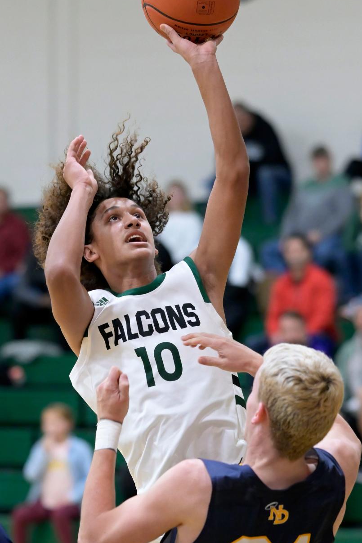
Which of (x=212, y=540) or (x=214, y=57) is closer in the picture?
(x=212, y=540)

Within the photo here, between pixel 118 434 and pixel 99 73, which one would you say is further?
pixel 99 73

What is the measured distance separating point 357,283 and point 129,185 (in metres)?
10.4

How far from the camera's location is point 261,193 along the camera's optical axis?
19739mm

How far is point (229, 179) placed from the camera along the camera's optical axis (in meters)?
5.51

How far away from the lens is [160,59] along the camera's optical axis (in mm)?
21987

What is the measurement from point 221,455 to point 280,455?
820 millimetres

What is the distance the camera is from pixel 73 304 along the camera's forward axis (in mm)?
5136

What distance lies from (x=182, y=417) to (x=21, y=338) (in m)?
13.6

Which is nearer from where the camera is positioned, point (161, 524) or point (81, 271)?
point (161, 524)

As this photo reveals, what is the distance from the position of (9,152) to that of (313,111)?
4.27 metres

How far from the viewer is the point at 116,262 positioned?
558 centimetres

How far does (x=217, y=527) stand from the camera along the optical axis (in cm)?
428

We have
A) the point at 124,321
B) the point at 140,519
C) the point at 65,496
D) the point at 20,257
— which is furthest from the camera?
the point at 20,257

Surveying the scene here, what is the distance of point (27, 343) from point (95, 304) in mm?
12522

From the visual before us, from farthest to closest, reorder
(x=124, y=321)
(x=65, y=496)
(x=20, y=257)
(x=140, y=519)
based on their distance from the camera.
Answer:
(x=20, y=257) → (x=65, y=496) → (x=124, y=321) → (x=140, y=519)

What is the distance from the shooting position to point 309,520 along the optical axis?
4455 millimetres

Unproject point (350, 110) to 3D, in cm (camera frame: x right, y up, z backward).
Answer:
(195, 185, -2062)

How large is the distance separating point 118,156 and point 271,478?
2006 mm

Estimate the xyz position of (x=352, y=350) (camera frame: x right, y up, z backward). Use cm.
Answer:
(133, -61, -1392)

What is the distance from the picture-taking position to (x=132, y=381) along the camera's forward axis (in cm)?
519

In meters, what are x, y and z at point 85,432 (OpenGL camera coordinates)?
(-0.83, -1.39, -15.54)

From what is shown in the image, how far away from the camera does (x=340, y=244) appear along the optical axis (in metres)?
17.5
